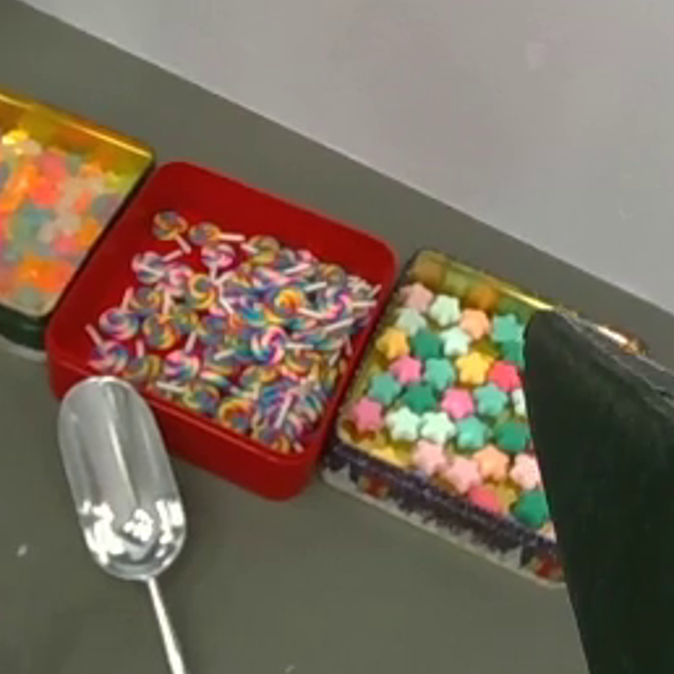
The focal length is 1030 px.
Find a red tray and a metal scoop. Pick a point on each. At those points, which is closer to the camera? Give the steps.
Red tray: at (194, 189), depth ≈ 75.0 cm
Metal scoop: at (118, 468), depth ≈ 58.0 cm
Compare the depths: 58.0 < 75.0
Closer: metal scoop
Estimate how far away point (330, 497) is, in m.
0.65
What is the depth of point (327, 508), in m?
0.64
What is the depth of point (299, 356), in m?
0.69
